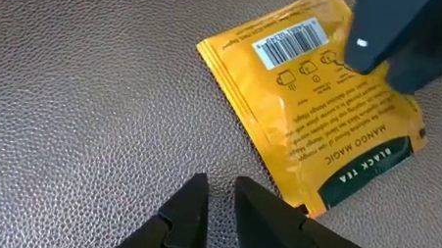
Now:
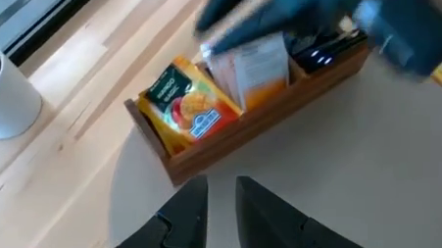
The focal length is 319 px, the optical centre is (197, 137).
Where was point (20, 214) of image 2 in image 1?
out of view
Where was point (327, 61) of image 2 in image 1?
out of view
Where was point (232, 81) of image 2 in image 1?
out of view
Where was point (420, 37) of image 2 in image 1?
moved
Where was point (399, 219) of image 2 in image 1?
[418, 174]
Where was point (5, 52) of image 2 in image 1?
out of view
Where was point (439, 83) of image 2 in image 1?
out of view
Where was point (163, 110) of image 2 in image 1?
out of view
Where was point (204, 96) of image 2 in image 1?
out of view
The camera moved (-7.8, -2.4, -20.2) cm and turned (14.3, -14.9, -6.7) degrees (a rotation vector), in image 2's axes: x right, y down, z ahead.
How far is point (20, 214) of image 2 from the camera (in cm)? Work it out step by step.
In image 1: out of view, so can't triangulate
Depth ≈ 32.0 cm
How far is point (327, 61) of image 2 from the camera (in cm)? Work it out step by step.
In image 1: out of view, so can't triangulate
Depth ≈ 30.6 cm
